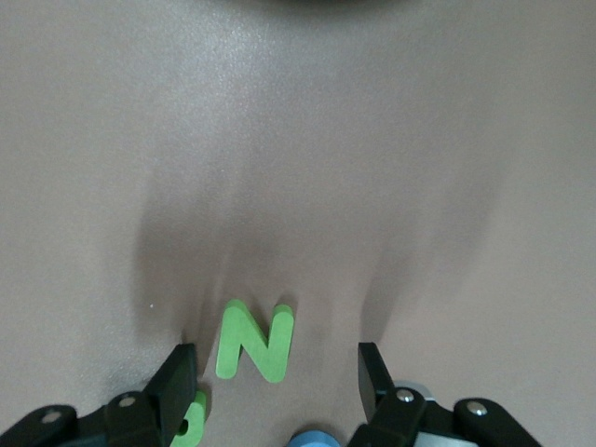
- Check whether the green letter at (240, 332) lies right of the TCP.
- No.
